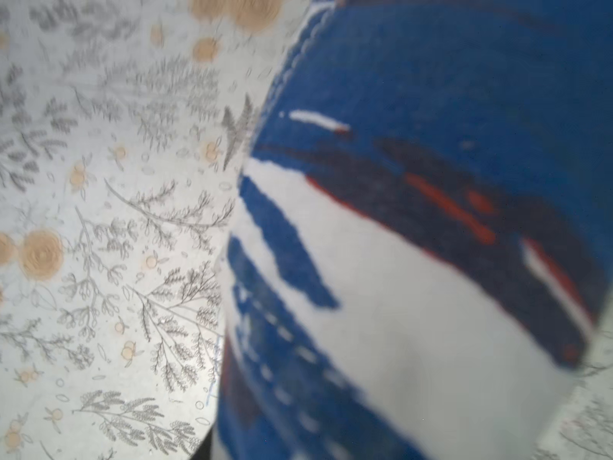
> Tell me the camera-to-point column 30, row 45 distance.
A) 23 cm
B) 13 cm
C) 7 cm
A)
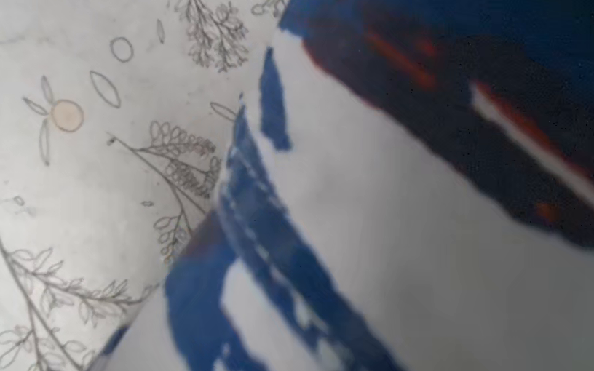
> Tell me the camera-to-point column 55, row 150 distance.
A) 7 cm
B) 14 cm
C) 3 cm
B)
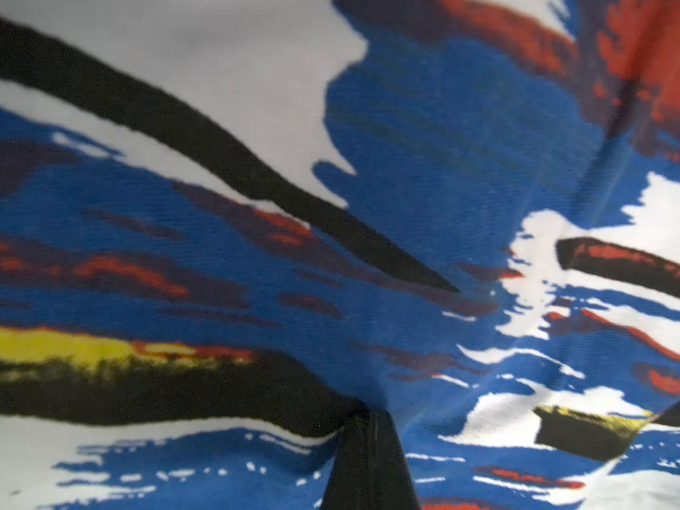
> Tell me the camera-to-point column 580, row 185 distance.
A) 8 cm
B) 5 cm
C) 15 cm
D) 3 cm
A)
